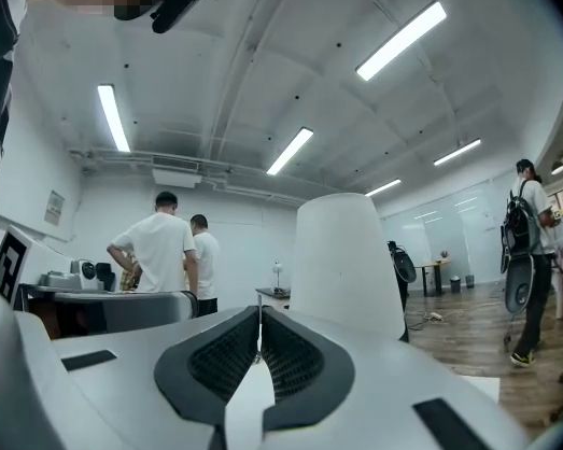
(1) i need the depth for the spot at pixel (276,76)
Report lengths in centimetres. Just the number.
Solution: 176.7
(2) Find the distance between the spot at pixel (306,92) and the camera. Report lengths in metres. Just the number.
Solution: 2.057
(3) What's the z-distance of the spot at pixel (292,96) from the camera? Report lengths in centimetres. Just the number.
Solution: 211.5
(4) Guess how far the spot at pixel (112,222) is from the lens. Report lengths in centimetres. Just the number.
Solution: 222.3
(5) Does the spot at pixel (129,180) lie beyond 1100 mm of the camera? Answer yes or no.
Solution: yes
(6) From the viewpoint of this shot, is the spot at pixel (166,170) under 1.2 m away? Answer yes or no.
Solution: no
